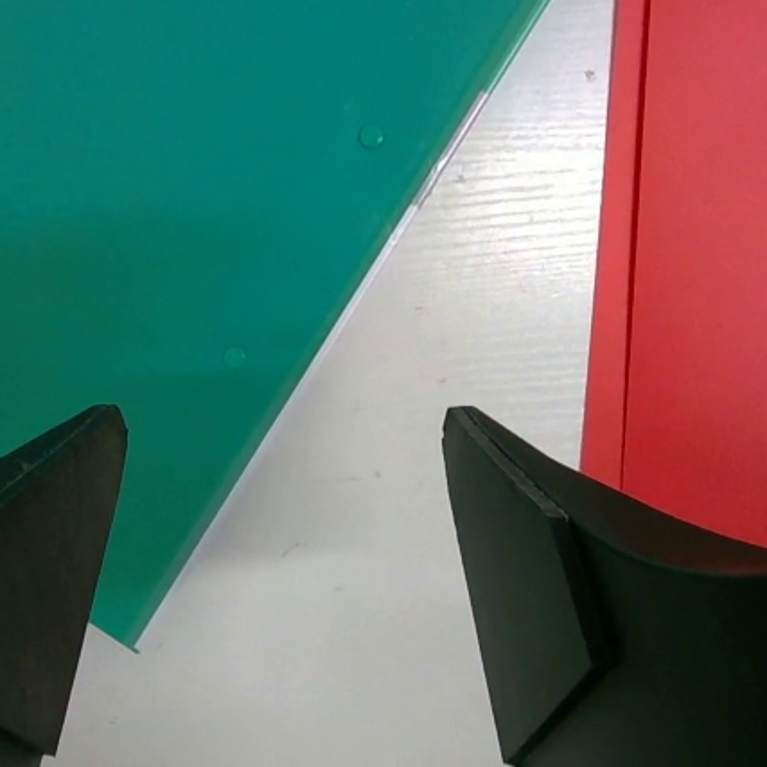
**Question:** Using clock directions with 12 straight ahead, is the red folder at (x=731, y=388) nearer 9 o'clock or 3 o'clock for someone behind the camera facing the same way?
**Answer:** 3 o'clock.

**Question:** From the camera's view, which way would the red folder at (x=731, y=388) have to be slid to move it away from the gripper, left or right?
**Answer:** Right.

